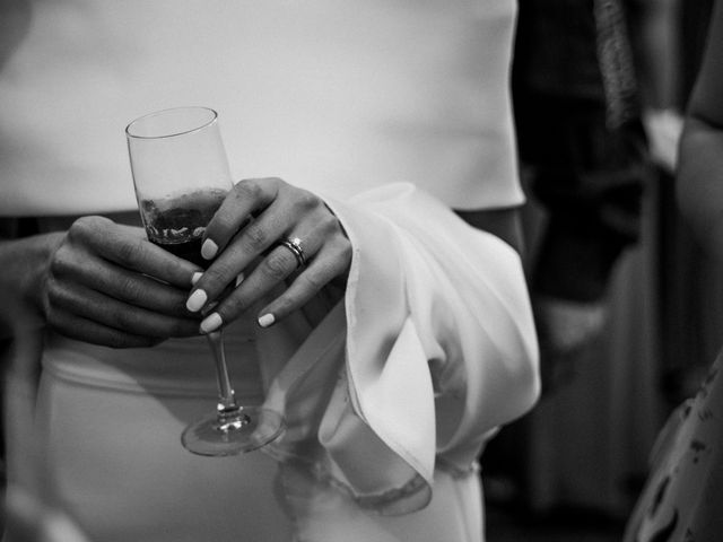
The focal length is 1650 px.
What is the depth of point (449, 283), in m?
1.068
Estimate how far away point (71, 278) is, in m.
1.012
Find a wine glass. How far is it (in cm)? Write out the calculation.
Pixel: (180, 229)
Edge pixels: (166, 111), (237, 453)
Size in pixels = √((237 − 166)² + (453 − 111)²) = 349 px
Physical size ≈ 20.4 cm
Depth = focal length × physical size ÷ size in pixels = 1650 × 20.4 ÷ 349 = 96.4 cm
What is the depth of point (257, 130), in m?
1.111
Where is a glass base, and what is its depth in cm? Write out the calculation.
Pixel: (233, 433)
Edge pixels: (181, 442), (282, 422)
Size in pixels = √((282 − 181)² + (442 − 422)²) = 103 px
Physical size ≈ 6.4 cm
Depth = focal length × physical size ÷ size in pixels = 1650 × 6.4 ÷ 103 = 102.5 cm
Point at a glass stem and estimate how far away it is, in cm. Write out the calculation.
Pixel: (221, 374)
Edge pixels: (214, 331), (228, 411)
Size in pixels = √((228 − 214)² + (411 − 331)²) = 81 px
Physical size ≈ 5.1 cm
Depth = focal length × physical size ÷ size in pixels = 1650 × 5.1 ÷ 81 = 103.9 cm
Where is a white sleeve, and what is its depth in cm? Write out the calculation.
Pixel: (420, 347)
Edge pixels: (395, 512), (441, 204)
Size in pixels = √((441 − 395)² + (512 − 204)²) = 311 px
Physical size ≈ 19.9 cm
Depth = focal length × physical size ÷ size in pixels = 1650 × 19.9 ÷ 311 = 105.6 cm
